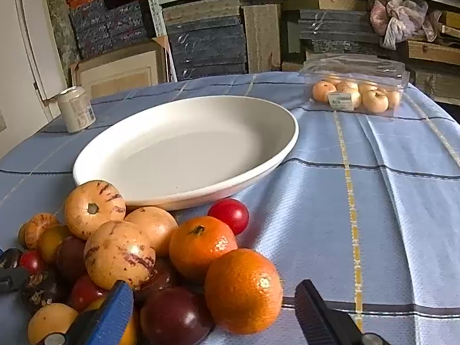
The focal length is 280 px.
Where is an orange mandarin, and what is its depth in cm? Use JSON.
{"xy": [244, 291], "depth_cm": 13.6}
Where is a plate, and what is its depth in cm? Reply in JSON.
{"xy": [181, 150], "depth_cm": 34.3}
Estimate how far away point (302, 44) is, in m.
1.163
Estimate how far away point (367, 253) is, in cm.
18.5
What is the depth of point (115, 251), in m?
0.152
